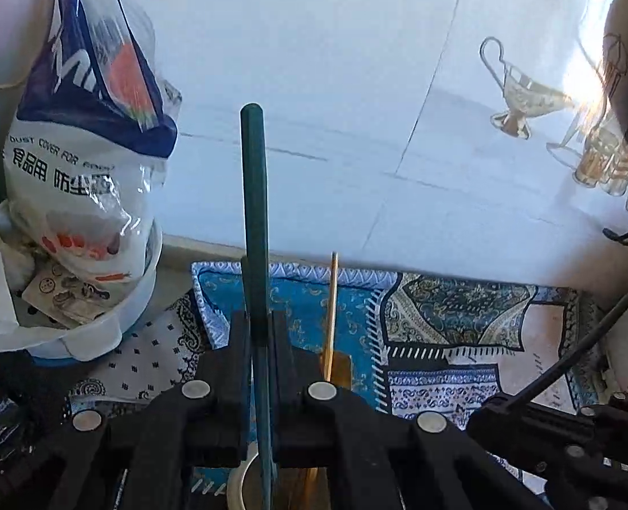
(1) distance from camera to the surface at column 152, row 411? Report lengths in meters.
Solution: approximately 0.069 m
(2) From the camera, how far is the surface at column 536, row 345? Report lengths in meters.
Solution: approximately 0.458 m
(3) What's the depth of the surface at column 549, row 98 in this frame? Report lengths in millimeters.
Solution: approximately 260 mm
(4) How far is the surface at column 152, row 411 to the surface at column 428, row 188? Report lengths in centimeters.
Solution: approximately 32.3 cm
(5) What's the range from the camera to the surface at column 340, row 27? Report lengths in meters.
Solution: approximately 0.228 m
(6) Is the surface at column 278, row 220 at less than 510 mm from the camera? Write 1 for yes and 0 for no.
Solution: 1
